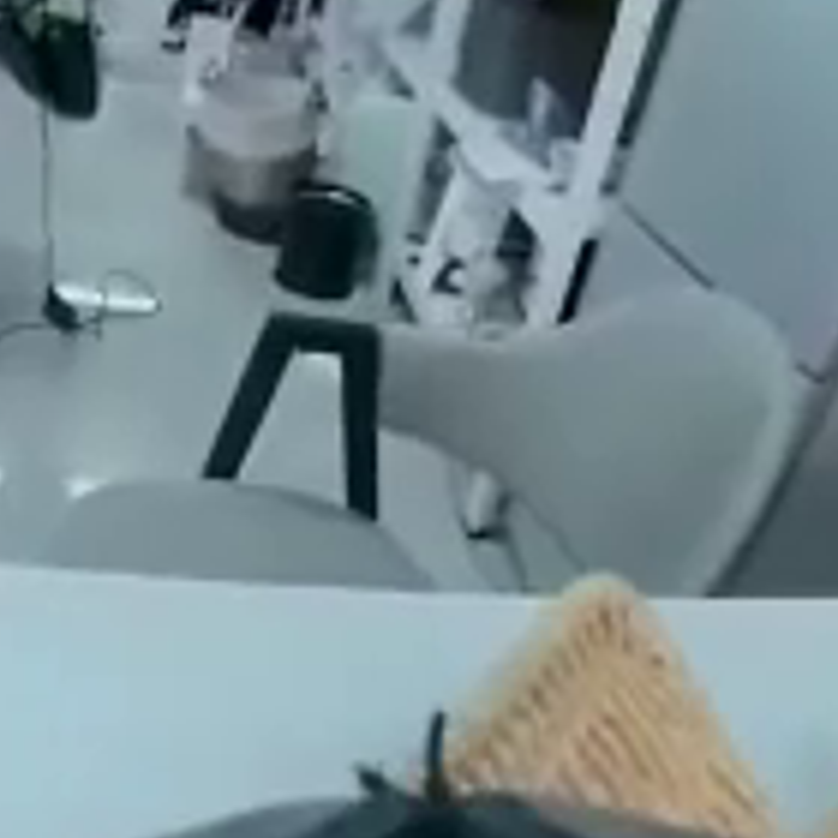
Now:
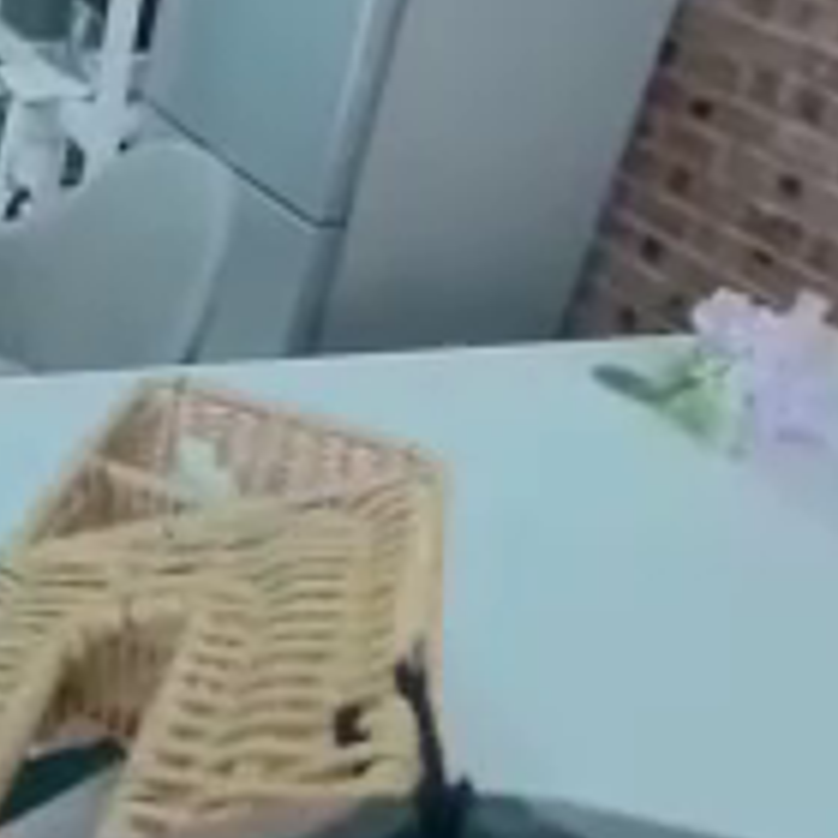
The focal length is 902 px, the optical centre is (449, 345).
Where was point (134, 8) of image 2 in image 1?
[620, 107]
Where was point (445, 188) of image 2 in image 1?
out of view
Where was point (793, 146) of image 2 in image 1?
out of view
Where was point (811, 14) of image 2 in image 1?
out of view
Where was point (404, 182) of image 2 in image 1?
out of view
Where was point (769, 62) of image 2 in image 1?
out of view
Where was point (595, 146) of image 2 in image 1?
out of view
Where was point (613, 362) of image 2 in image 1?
out of view
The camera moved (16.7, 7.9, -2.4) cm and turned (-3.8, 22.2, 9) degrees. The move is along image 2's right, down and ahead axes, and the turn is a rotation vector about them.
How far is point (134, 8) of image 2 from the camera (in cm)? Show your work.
Match in image 1: (620, 107)
Lens distortion: too large to triangulate
Depth ≈ 130.6 cm
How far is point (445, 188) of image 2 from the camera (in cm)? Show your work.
Match in image 1: out of view, so can't triangulate
Depth ≈ 115.9 cm
